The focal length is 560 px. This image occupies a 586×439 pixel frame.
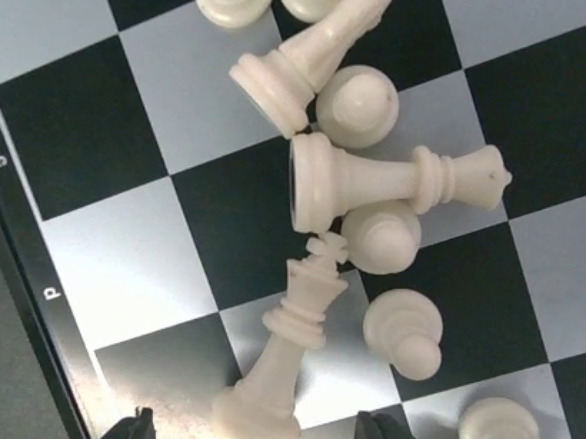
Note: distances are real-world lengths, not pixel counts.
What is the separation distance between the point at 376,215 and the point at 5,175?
0.081 meters

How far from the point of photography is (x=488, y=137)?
4.55 inches

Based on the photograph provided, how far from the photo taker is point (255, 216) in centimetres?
11.9

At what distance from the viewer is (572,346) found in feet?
0.392

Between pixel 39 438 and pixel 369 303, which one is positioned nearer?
pixel 369 303

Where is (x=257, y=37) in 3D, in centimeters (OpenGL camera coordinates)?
(-0.7, 3.7, -11.5)

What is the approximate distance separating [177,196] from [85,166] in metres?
0.022

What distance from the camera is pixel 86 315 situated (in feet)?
0.402

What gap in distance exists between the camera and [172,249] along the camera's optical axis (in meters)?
0.120

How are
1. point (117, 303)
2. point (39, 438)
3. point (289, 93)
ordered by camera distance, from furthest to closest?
point (39, 438) > point (117, 303) > point (289, 93)

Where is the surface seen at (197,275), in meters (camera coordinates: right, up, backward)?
(-0.021, -0.012, -0.121)

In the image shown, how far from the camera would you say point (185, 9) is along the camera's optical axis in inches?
4.52

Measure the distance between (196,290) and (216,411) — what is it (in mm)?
26

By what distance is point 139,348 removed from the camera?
123 mm

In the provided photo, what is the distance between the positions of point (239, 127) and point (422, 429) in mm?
76

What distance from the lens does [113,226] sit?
0.394 ft

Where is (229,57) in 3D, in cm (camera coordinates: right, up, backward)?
(-1.3, 3.3, -11.5)

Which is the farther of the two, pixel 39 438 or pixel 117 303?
pixel 39 438

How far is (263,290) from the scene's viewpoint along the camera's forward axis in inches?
4.75

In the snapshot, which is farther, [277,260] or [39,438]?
[39,438]

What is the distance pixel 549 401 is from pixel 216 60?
0.327 ft

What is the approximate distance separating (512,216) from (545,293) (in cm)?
1.8

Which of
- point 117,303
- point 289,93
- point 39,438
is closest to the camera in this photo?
point 289,93
